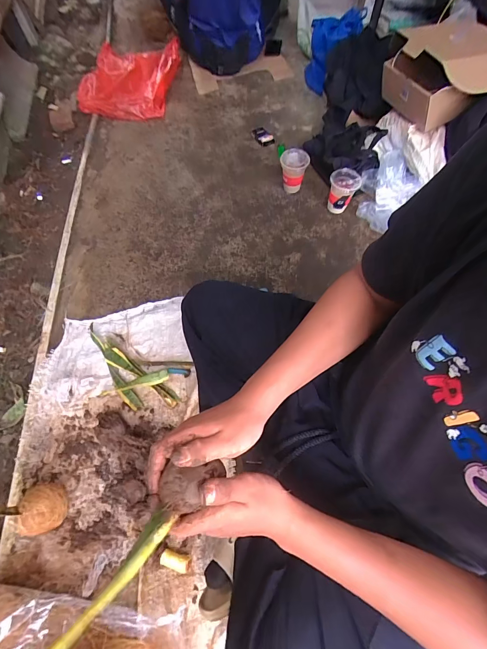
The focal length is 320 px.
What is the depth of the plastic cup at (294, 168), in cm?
107.4
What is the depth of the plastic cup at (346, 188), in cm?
102.8
